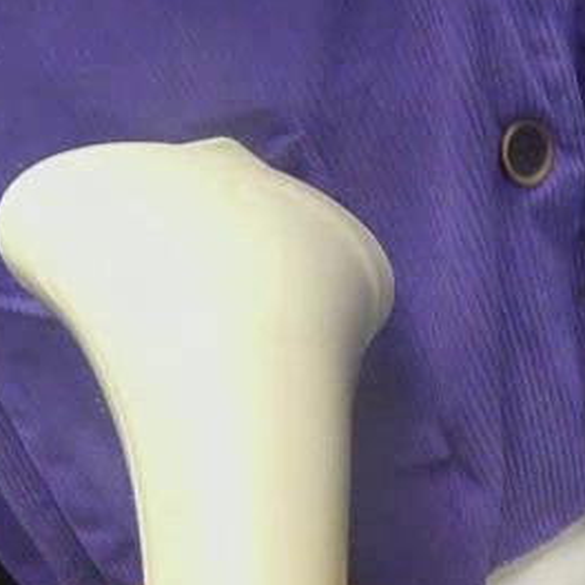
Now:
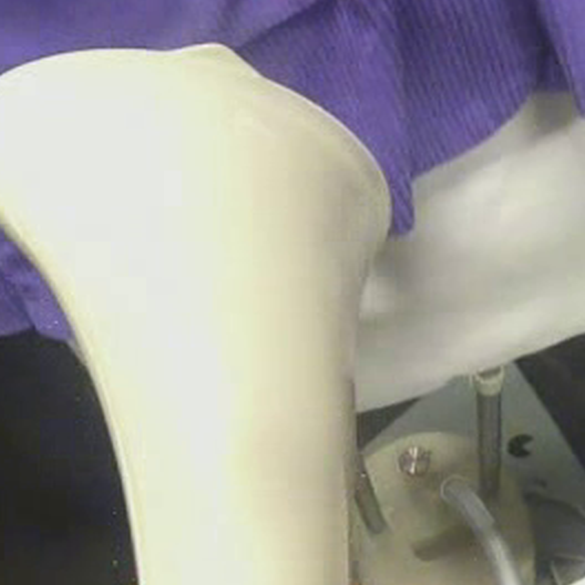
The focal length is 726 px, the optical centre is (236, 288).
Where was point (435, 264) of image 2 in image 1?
out of view
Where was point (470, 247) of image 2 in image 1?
out of view
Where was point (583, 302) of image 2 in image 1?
out of view
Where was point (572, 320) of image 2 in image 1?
out of view
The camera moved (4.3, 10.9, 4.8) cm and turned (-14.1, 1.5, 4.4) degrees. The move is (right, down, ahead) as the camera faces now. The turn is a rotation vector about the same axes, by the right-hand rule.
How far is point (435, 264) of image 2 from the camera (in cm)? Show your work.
In image 1: out of view, so can't triangulate
Depth: about 31.7 cm
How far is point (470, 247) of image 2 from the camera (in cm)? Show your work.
In image 1: out of view, so can't triangulate
Depth: about 31.0 cm
